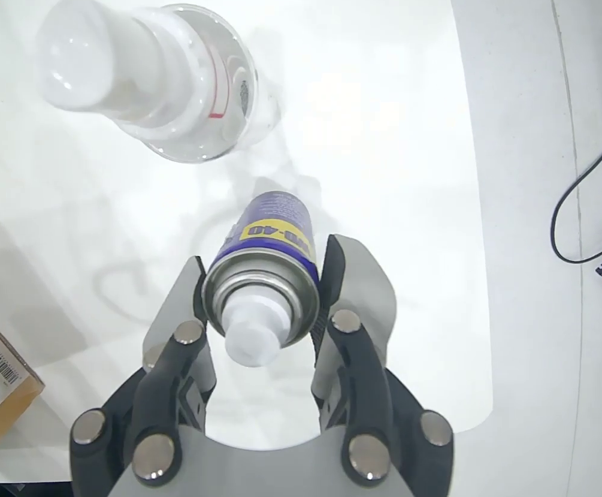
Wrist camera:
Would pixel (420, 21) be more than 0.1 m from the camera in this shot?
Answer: yes
